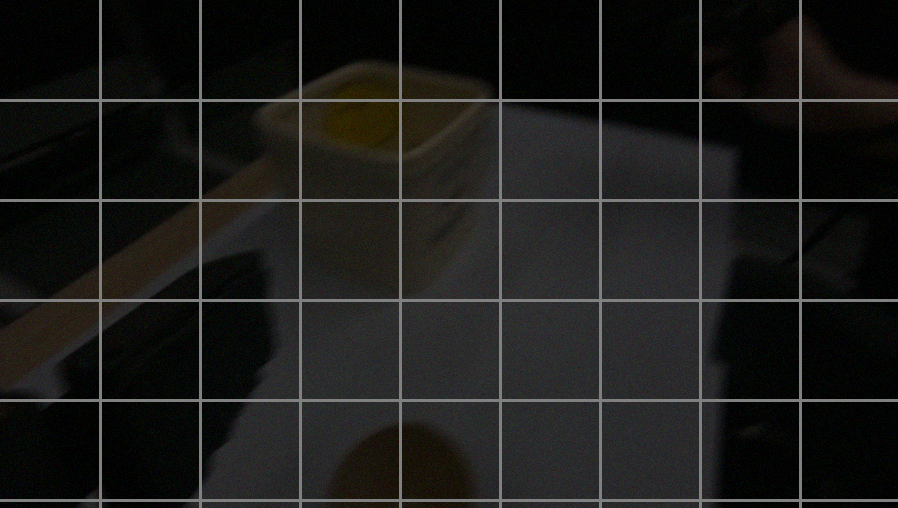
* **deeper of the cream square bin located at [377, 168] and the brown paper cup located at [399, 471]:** The cream square bin
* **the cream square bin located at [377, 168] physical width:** 19.8 cm
